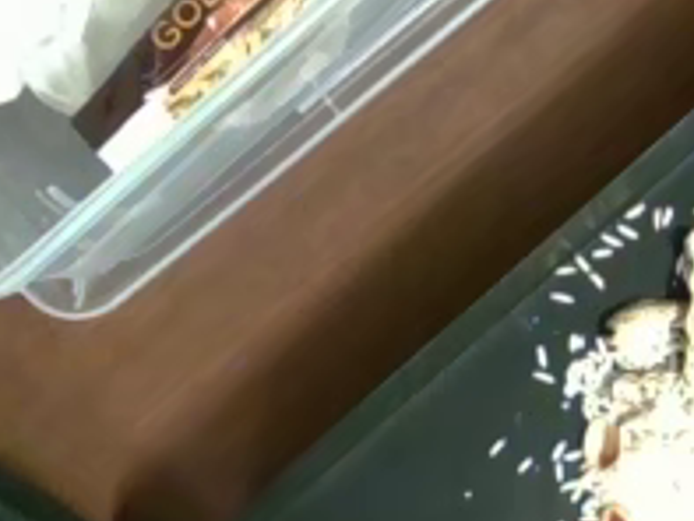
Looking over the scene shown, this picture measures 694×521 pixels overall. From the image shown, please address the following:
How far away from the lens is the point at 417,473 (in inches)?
14.53

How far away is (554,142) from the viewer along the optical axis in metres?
0.38

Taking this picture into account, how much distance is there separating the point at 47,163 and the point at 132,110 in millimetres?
48

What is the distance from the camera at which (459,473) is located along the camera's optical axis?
368 mm

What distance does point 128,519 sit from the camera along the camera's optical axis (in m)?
0.38

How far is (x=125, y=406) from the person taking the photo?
15.09 inches

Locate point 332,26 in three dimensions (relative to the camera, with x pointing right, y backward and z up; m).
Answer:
(-0.004, -0.321, 0.063)

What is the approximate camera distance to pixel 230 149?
35.9cm

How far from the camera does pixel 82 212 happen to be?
284 millimetres

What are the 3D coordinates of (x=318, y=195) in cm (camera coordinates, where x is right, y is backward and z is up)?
(-1.0, -38.2, 2.1)

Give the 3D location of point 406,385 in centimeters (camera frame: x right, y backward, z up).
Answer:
(1.9, -36.5, -4.0)

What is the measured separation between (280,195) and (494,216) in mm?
71

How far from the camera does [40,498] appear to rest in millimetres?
374

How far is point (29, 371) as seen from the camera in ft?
1.27

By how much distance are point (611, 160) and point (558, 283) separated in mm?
43
